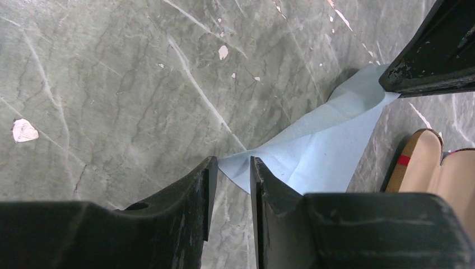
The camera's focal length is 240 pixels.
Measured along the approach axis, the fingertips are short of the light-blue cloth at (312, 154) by 3 centimetres.
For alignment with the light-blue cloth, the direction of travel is right.
